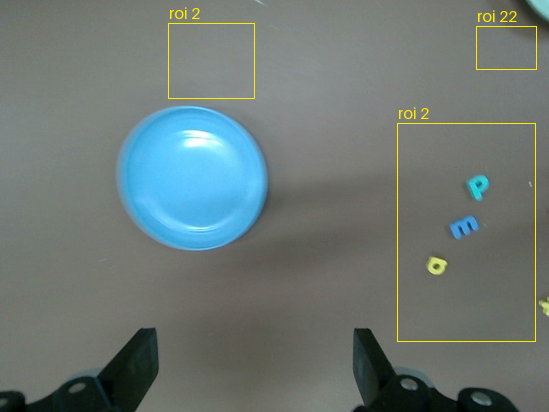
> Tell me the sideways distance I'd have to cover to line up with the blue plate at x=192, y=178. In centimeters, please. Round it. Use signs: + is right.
-11
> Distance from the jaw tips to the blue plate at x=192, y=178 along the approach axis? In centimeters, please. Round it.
31
